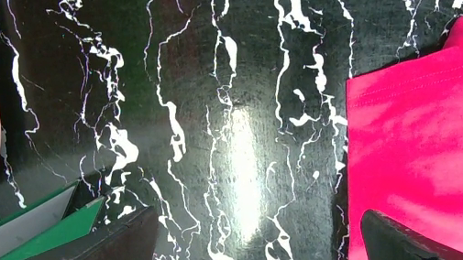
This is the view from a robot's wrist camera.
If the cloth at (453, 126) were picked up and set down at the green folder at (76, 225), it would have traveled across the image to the left.
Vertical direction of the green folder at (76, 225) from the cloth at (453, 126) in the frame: down
